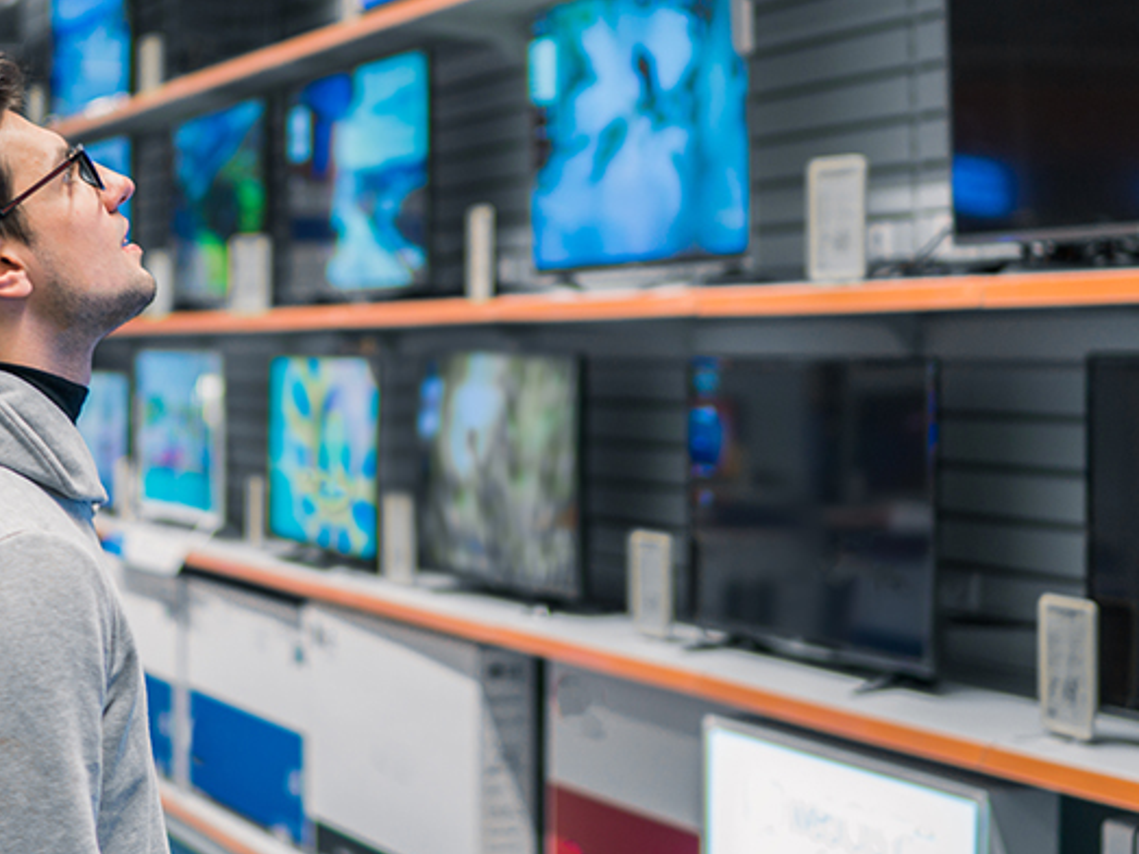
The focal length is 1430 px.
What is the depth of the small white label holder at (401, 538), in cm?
301.2
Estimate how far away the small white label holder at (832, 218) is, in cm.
200.2
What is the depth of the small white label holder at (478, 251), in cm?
280.9
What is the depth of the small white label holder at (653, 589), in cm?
236.9
